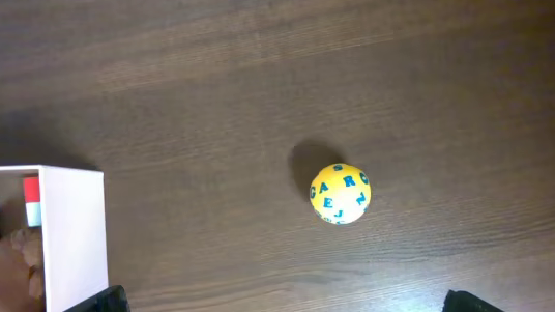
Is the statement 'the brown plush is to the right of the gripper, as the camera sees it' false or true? False.
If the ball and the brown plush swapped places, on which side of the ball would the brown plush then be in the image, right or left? Right.
